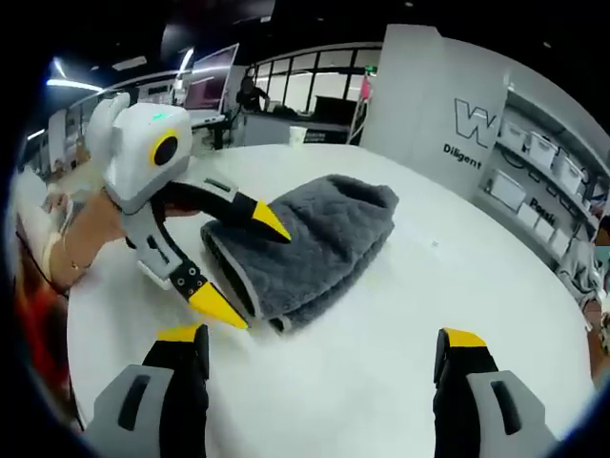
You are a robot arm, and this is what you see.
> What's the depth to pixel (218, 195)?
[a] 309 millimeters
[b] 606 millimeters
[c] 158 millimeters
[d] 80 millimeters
c
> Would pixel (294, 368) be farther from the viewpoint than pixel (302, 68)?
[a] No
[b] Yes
a
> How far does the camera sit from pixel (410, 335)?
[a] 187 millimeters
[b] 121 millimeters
a
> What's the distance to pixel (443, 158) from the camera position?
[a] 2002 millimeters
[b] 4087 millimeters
a
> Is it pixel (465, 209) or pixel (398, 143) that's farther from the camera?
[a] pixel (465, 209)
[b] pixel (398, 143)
b
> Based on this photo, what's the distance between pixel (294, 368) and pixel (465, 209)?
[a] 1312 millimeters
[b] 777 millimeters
b
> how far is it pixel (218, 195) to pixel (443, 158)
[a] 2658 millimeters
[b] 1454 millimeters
a
